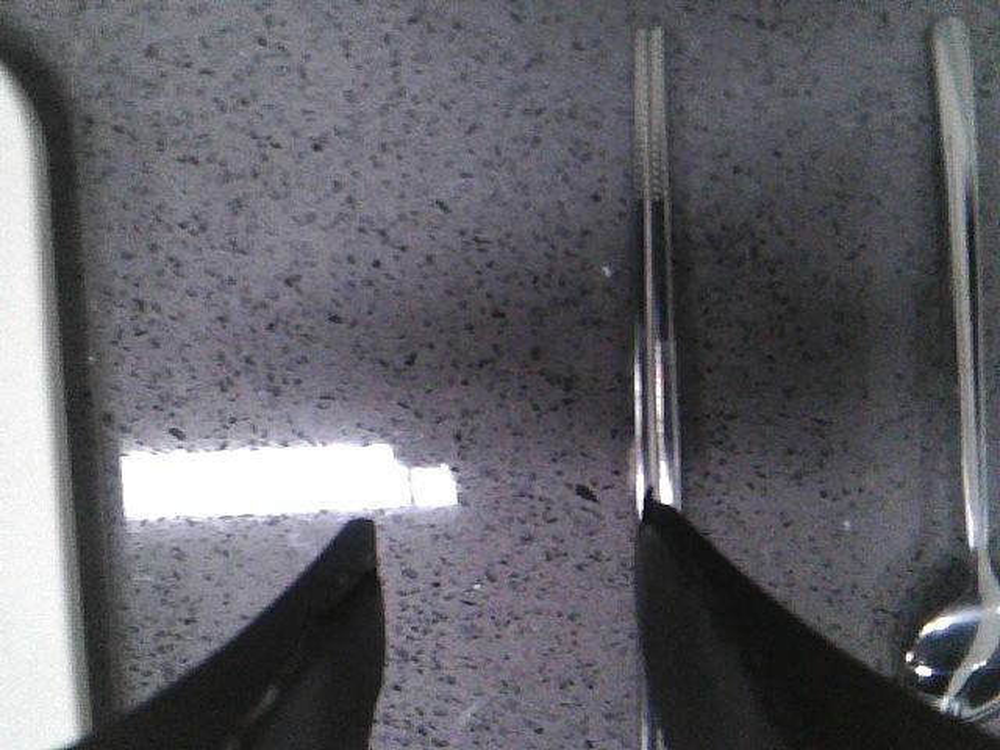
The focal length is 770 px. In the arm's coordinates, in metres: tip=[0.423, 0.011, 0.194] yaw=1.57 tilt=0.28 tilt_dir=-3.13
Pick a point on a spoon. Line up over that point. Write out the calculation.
Spoon: pixel (953, 657)
Where the gripper would land: (512, 456)
Gap right in the picture ~ 0.113 m
Gap up in the picture ~ -0.054 m
Picture right, in the arm's axes = (cos(yaw), sin(yaw)) = (cos(1.57), sin(1.57)) = (0.001, 1.000)
Picture up, in the arm's axes = (-sin(yaw), cos(yaw)) = (-1.000, 0.001)
Move = gap right * picture right + gap up * picture up = 0.113 * (0.001, 1.000) + (-0.054) * (-1.000, 0.001) = (0.054, 0.113) m
New position = tip + move = (0.423, 0.011) + (0.054, 0.113) = (0.477, 0.124) m
Length of the move = sqrt(0.054**2 + 0.113**2) = 0.125 m
Lined up to begin with (within 0.02 m)? 0.125 >= 0.02, so no
